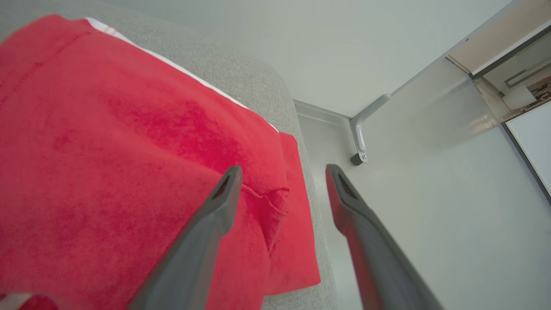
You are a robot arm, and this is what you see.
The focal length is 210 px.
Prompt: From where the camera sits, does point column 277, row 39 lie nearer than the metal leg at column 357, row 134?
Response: Yep

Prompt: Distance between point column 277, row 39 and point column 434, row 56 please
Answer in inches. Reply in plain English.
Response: As the crow flies, point column 277, row 39 to point column 434, row 56 is 21.4 in.

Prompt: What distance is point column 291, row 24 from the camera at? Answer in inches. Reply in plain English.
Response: The depth of point column 291, row 24 is 21.3 in.

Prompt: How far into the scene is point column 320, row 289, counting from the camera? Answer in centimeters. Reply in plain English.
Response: Point column 320, row 289 sits 19.6 cm from the camera.

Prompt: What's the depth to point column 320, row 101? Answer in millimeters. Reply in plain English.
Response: The camera is separated from point column 320, row 101 by 826 mm.

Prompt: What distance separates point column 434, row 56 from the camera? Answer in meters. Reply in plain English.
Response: Seen from the camera, point column 434, row 56 lies at a depth of 0.694 m.

